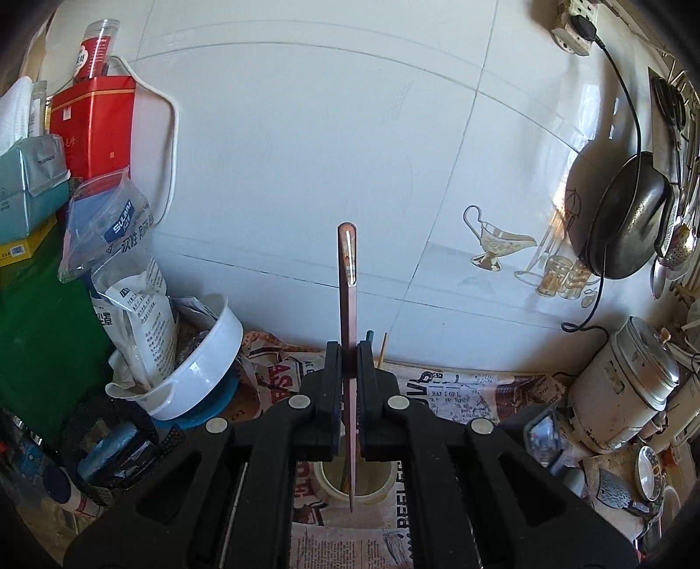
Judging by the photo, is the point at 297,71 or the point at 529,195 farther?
the point at 529,195

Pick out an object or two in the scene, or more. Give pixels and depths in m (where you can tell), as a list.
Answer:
- cup (373,475): 0.248 m
- brown chopstick (347,306)

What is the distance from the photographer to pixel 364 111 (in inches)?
9.62

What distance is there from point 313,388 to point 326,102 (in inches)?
10.77

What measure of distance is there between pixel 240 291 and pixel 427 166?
1.006 ft

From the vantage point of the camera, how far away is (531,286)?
36.2 cm

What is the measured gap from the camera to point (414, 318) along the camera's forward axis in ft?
1.309

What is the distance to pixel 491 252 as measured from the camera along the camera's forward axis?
0.334 metres

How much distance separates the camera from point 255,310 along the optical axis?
1.297ft

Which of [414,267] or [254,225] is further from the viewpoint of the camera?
[414,267]

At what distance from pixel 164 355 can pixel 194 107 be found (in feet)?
0.951

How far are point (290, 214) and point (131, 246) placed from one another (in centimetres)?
18.9

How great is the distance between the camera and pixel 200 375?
0.229 metres

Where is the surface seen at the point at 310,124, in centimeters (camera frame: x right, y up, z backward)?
(-4.3, 17.0, -25.3)

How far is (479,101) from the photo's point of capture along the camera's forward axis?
227mm

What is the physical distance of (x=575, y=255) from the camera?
32.6 cm

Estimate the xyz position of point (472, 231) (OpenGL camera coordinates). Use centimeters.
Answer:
(15.7, 6.5, -31.9)

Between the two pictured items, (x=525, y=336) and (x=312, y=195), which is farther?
(x=525, y=336)
